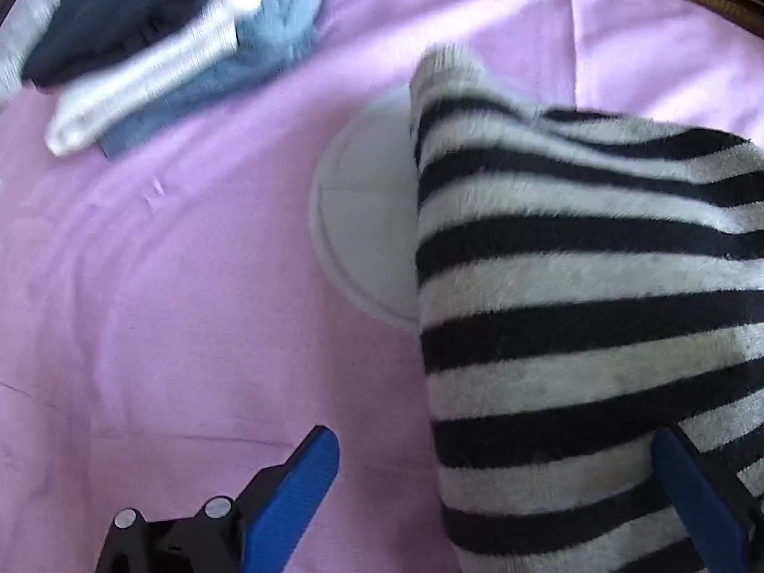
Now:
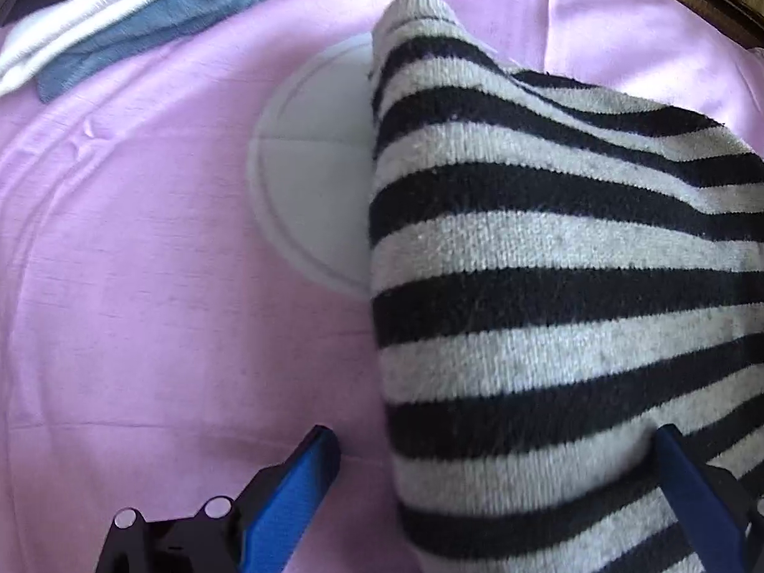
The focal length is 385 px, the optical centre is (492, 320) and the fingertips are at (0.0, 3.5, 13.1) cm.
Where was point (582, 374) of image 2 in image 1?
[601, 394]
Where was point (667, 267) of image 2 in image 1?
[687, 292]
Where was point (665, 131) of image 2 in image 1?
[692, 153]
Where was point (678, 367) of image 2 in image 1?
[700, 385]
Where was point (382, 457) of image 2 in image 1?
[430, 468]
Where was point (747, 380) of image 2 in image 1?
out of view
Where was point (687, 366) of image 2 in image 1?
[710, 384]
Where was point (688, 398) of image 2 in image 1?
[713, 414]
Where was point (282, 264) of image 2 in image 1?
[343, 301]
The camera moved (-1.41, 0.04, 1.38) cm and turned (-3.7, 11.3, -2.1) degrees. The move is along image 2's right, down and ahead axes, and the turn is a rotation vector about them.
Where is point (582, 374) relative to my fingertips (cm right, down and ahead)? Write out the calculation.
In image 1: (601, 394)
Lens distortion: small
Without the rotation = (601, 394) rotated by (3.7, -11.3, 2.1) degrees = (519, 369)
Parallax in x = 519 − 582 = -63 px
Pixels from centre = 519 − 492 = 27 px
Depth = (focal length × move right − pixels from centre × move ahead) ÷ parallax = (385 × (-1.41) − 27 × 1.38) ÷ (-63) = (-542.85 − 37.26) ÷ (-63) = -580.11 ÷ (-63) = 9.2 cm
Right of the camera = (x − centre x) × depth ÷ focal length = (582 − 492) × 9.2 ÷ 385 = 2.2 cm
Down from the camera = (y − centre y) × depth ÷ focal length = (374 − 320) × 9.2 ÷ 385 = 1.3 cm
Offset = (right, down, depth) − fingertips = (2.2, 1.3, 9.2) − (0.0, 3.5, 13.1) = (2.2, -2.2, -3.9) cm
If I closed now, would that point be between the fingertips? no
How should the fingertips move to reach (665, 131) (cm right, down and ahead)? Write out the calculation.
In image 1: (692, 153)
Lens distortion: too large to triangulate
Depth by eye ≈ 15.3 cm
Right of the camera ≈ 8.2 cm
Down from the camera ≈ -9.0 cm
Offset = (right, down, depth) − fingertips = (8.2, -9.0, 15.3) − (0.0, 3.5, 13.1) = (8.2, -12.5, 2.2) cm
If I closed now, would that point be between the fingertips? no
